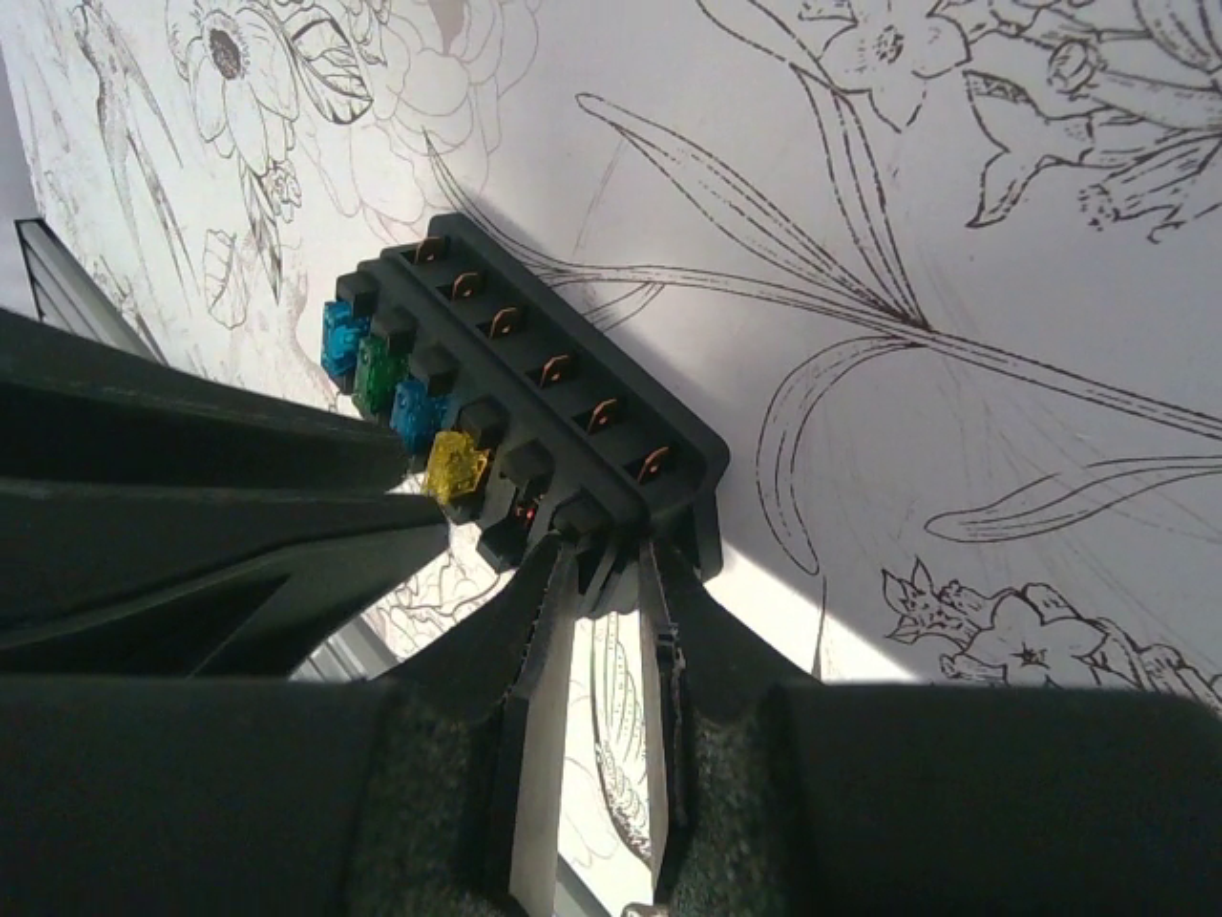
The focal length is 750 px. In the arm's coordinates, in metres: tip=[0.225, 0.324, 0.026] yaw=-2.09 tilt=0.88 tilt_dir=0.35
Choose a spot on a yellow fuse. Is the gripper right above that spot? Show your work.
Yellow fuse: at (455, 463)
Where the gripper would land: (666, 515)
Offset right in the image: about -0.027 m
Offset up in the image: about 0.016 m
Image right, in the arm's axes = (cos(yaw), sin(yaw)) = (cos(-2.09), sin(-2.09)) = (-0.496, -0.868)
Image up, in the arm's axes = (-sin(yaw), cos(yaw)) = (0.868, -0.496)
Move = offset right * image right + offset up * image up = -0.027 * (-0.496, -0.868) + 0.016 * (0.868, -0.496) = (0.027, 0.015) m
Target = tip + move = (0.225, 0.324) + (0.027, 0.015) = (0.252, 0.339) m
Distance to move = sqrt(0.027^2 + 0.015^2) = 0.031 m
Lined up (within 0.02 m)? 0.031 >= 0.02, so no
